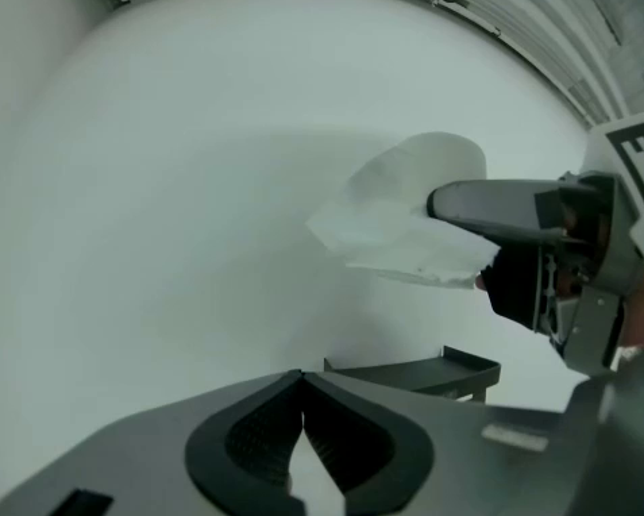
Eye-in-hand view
What's the depth to the spot at pixel (x=328, y=119) (millimeters)?
Answer:
275 mm
Report the depth value at the spot at pixel (x=154, y=215). (in millimeters)
Answer:
207 mm
What depth would a depth sensor at the camera report for the spot at pixel (x=146, y=116) (millimeters)?
Answer:
226 mm
